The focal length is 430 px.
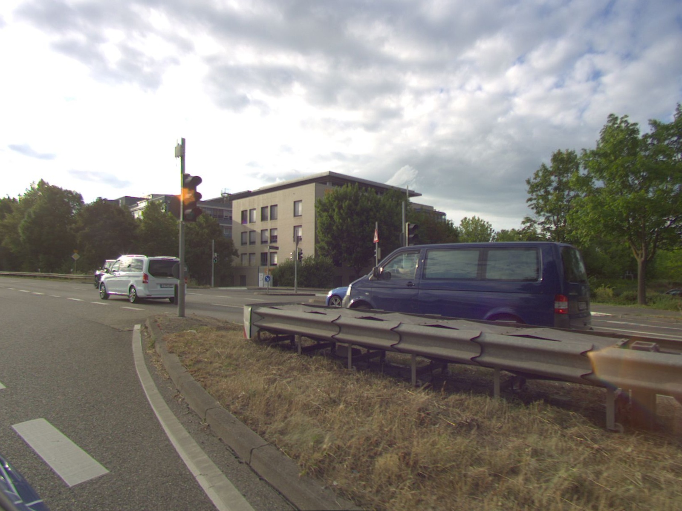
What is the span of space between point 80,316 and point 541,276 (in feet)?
39.4

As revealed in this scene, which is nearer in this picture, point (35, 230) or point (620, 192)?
point (620, 192)

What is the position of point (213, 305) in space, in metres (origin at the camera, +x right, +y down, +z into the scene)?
(-5.29, 2.03, 17.53)

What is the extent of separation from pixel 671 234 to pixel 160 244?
54.8 m

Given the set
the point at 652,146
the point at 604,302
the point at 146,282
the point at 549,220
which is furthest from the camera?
the point at 549,220

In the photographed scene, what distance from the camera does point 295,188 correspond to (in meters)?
67.8

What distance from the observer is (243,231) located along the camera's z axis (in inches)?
2701

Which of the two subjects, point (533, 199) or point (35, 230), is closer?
point (533, 199)

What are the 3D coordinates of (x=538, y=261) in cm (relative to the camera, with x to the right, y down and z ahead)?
(310, 9, 671)

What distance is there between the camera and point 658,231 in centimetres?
2222

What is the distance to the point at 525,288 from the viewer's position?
6.65 meters

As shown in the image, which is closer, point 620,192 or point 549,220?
point 620,192

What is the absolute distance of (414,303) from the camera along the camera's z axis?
8.00 meters

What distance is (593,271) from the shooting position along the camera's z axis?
6.24m

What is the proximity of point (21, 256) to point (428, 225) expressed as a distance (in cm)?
6204

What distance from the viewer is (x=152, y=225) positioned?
197 feet

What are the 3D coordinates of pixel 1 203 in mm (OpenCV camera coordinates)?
(-61141, -9094, 75883)

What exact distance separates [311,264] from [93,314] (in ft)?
115

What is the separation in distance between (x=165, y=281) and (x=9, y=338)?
25.2 feet

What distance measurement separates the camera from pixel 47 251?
58874 mm

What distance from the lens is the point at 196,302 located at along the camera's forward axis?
64.4 ft

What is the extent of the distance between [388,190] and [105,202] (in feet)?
136

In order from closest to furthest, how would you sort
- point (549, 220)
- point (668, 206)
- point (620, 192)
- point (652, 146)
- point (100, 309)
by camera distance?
point (100, 309) < point (668, 206) < point (652, 146) < point (620, 192) < point (549, 220)
